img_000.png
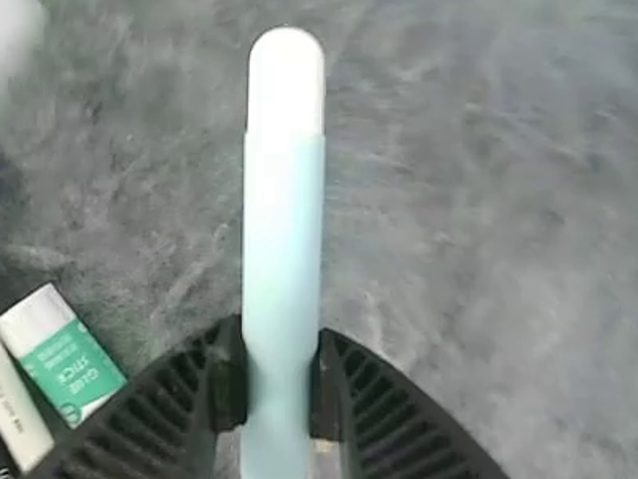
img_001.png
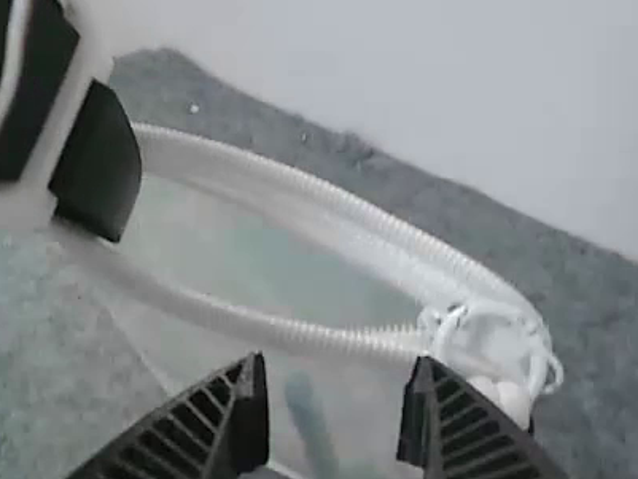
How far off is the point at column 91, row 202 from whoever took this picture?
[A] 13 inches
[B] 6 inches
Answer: [B] 6 inches
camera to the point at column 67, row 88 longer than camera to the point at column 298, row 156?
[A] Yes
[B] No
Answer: [B] No
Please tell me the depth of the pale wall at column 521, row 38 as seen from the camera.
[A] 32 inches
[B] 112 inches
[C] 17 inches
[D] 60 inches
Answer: [C] 17 inches
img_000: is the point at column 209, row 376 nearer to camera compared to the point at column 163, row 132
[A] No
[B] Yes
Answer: [B] Yes
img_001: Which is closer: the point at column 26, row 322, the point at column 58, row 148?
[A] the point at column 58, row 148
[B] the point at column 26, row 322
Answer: [A] the point at column 58, row 148
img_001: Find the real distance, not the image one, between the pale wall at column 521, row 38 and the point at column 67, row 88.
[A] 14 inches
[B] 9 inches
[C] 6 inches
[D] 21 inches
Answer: [A] 14 inches
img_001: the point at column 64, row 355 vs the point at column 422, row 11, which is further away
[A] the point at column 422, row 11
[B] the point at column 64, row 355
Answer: [A] the point at column 422, row 11
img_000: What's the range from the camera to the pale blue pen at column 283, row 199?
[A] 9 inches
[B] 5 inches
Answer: [B] 5 inches
